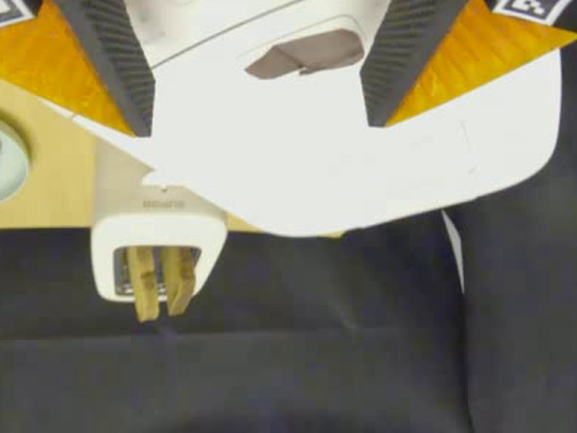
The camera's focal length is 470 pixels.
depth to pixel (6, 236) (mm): 734
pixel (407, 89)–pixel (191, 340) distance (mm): 717
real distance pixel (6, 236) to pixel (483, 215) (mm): 1032
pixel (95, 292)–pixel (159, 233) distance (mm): 390
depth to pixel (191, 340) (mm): 761
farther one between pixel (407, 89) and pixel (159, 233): pixel (159, 233)
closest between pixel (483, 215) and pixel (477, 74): pixel (477, 74)
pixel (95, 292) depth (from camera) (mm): 743
